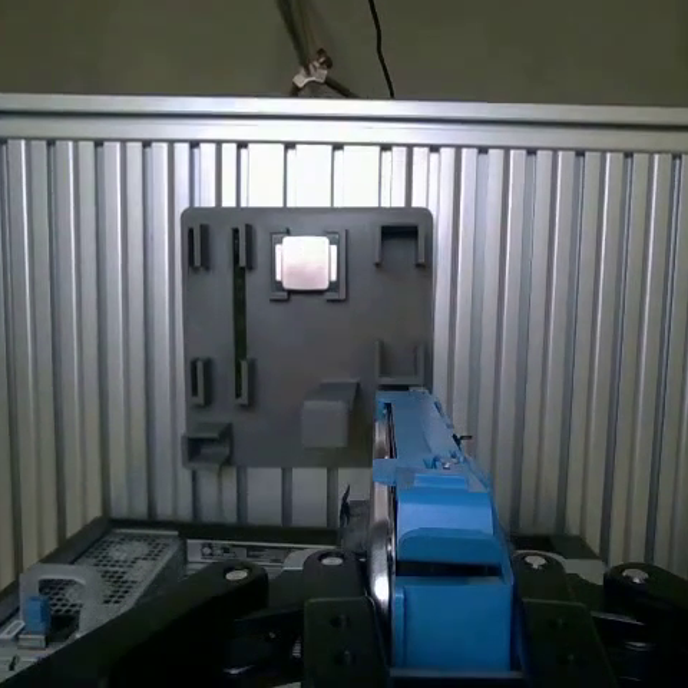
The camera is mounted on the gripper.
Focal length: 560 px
Sliding the disk away from the chip at (306, 263)? Push it right or left, as the camera sees it?
Right.
If the photo were cut vertically halfway between the disk and the chip at (306, 263), would the chip at (306, 263) be on the right or left piece?
Left.
